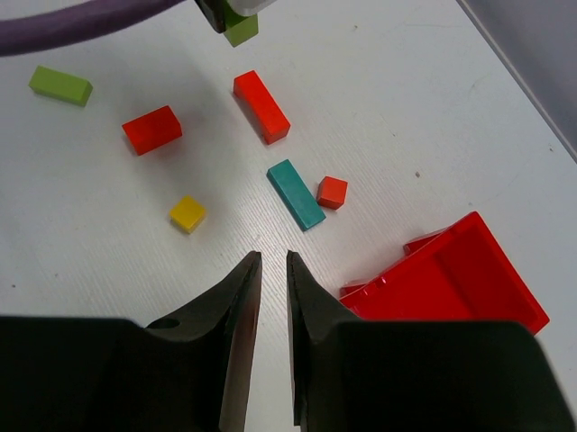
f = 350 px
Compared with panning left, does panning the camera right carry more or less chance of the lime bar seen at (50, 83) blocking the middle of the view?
less
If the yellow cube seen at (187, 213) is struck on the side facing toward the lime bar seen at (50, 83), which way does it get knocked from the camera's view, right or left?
right
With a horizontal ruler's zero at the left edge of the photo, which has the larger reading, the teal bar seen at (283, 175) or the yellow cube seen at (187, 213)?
the teal bar
